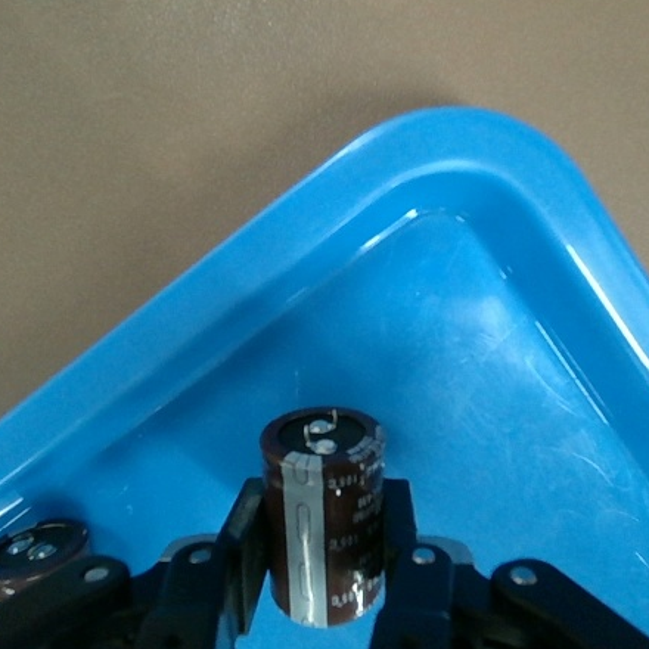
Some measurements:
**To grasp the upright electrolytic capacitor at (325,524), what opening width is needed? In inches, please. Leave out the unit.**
1.1

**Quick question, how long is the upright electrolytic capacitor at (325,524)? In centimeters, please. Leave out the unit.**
5.3

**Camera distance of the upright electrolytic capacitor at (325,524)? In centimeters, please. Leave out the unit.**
12.9

